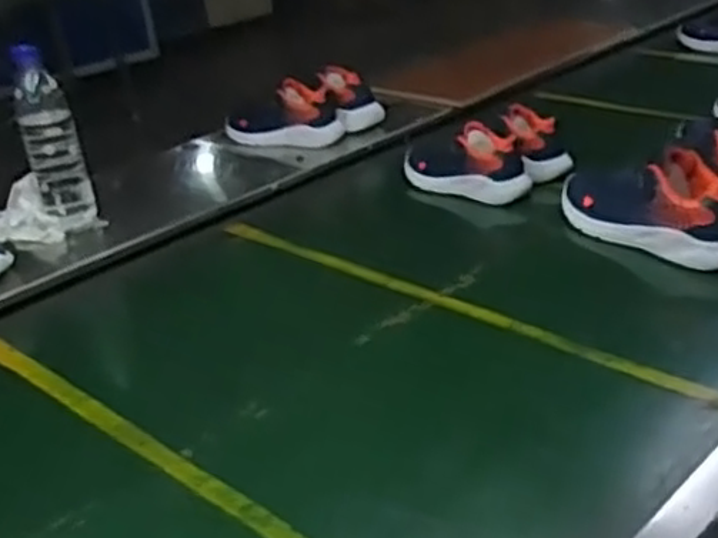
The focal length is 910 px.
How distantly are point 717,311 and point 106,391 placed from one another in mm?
859

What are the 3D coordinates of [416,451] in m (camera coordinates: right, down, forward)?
(0.050, 0.158, 0.781)

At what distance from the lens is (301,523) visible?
27.99 inches

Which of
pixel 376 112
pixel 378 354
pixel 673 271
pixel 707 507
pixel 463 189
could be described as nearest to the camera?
pixel 707 507

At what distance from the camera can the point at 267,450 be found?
0.799m

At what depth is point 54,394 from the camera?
891 mm

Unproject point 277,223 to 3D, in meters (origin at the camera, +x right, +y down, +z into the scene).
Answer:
(-0.123, -0.070, 1.445)

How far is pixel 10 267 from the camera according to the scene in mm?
1106

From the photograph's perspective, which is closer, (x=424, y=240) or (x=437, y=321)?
(x=437, y=321)

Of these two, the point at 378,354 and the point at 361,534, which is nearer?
the point at 361,534

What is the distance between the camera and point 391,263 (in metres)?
1.307

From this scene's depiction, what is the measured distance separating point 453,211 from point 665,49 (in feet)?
2.579

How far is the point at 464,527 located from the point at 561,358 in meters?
0.235

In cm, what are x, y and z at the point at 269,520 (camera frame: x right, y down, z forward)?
(-6.9, 19.7, 71.6)

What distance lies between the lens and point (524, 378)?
829 mm

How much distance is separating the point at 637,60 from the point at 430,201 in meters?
0.732

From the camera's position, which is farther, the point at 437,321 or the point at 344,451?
the point at 437,321

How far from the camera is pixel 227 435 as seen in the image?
2.680 feet

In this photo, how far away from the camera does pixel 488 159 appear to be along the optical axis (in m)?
1.178

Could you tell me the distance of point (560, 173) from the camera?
1232 mm

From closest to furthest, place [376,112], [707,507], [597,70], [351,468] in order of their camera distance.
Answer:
1. [707,507]
2. [351,468]
3. [376,112]
4. [597,70]

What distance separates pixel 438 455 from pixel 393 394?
10.2cm

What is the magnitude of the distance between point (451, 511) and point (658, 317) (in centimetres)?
43.1
